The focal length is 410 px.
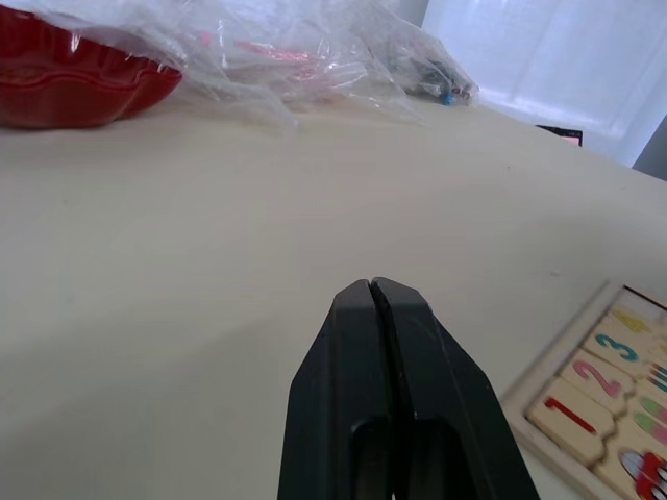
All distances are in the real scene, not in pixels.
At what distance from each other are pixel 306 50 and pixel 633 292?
35.9 cm

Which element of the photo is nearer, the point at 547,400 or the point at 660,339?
the point at 547,400

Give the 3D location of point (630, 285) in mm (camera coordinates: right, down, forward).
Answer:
(216, 27, 294)

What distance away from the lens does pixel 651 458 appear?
164mm

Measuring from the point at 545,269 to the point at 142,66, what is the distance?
13.94 inches

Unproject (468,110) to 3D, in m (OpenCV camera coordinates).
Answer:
(0.228, -0.232, 0.685)

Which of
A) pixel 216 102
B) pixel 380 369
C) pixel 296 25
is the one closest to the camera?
pixel 380 369

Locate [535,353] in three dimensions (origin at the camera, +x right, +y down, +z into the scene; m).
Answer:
(0.103, 0.053, 0.206)

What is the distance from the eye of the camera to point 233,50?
0.375m

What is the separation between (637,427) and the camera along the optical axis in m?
0.177

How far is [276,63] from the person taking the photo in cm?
39.0

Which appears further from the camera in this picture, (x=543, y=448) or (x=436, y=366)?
(x=543, y=448)

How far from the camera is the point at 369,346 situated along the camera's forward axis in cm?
6.9

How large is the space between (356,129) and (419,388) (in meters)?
0.412

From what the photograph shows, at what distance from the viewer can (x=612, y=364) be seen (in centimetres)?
21.0

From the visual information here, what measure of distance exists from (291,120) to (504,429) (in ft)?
1.234

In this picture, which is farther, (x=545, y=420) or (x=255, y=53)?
(x=255, y=53)

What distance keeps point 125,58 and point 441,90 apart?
0.493 meters

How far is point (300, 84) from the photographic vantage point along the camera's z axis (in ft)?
1.405

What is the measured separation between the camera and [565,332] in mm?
227

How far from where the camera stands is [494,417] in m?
0.061

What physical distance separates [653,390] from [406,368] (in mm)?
206

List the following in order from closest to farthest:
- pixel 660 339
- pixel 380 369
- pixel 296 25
pixel 380 369 → pixel 660 339 → pixel 296 25
